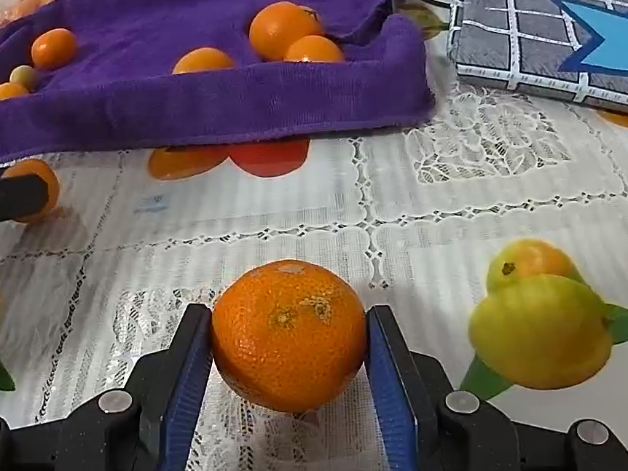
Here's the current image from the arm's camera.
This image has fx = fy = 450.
[INFO] the bigger orange near (289, 323) grip opening: 4cm
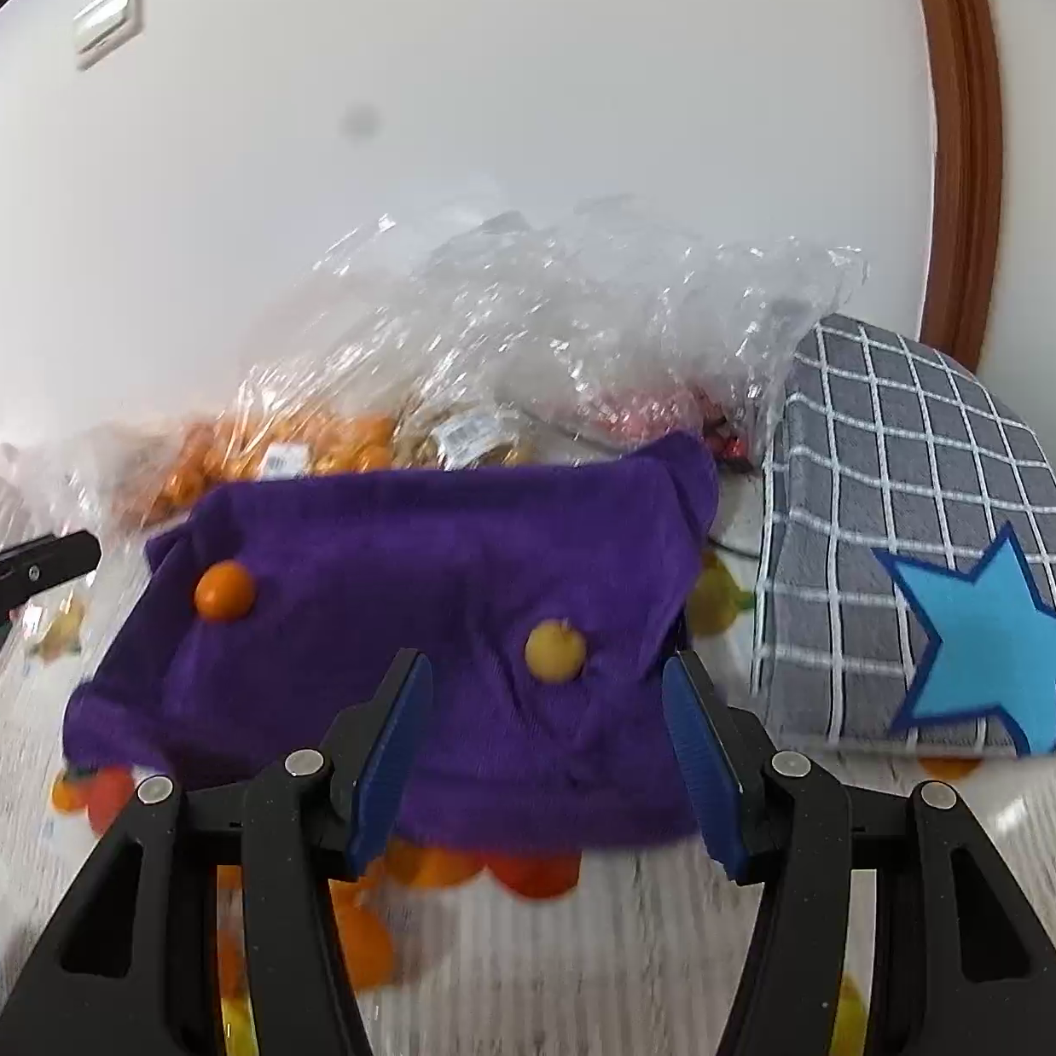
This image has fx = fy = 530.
[INFO] the yellowish round fruit near (558, 649) grip opening: 3cm
